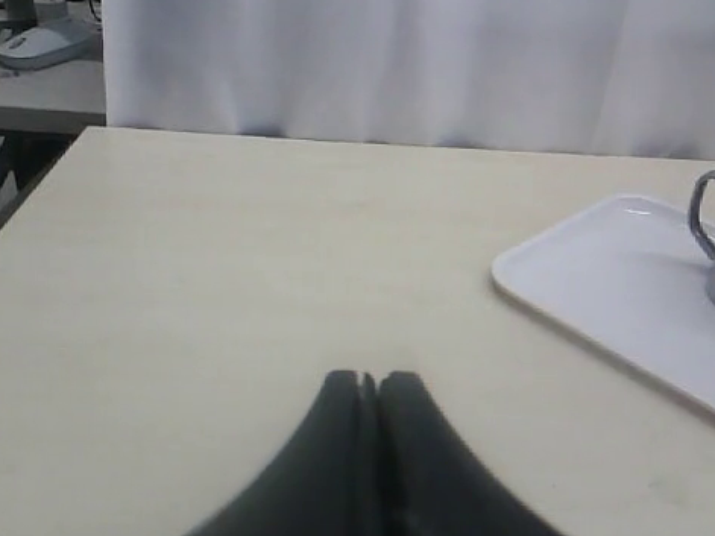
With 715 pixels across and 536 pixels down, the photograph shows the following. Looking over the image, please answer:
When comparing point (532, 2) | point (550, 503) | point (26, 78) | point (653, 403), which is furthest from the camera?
point (26, 78)

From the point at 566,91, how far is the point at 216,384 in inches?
16.76

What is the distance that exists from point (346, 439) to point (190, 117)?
0.648m

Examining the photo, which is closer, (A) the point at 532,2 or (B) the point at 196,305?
(B) the point at 196,305

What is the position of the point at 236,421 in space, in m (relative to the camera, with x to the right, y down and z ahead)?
(-0.063, 0.080, 0.393)

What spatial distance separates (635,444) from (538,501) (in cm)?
7.1

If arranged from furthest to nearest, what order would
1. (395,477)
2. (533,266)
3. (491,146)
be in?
(491,146), (533,266), (395,477)

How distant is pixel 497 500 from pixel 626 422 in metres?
0.352

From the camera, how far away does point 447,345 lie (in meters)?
0.453

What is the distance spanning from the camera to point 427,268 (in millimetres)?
527

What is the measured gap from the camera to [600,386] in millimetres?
426

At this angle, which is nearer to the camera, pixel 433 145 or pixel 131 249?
pixel 131 249

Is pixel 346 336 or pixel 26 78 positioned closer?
pixel 346 336

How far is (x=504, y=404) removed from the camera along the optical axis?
0.410 m

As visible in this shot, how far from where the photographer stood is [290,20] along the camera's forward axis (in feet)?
2.103

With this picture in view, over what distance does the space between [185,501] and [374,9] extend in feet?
1.446

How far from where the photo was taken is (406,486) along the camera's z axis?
82mm

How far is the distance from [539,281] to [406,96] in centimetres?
24.6

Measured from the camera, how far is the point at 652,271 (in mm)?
528

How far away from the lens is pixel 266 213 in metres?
0.587

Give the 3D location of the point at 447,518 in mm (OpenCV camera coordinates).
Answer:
(9, 25, 74)

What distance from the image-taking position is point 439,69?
659mm

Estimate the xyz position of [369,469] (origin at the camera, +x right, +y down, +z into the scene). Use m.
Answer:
(0.002, 0.027, 0.099)
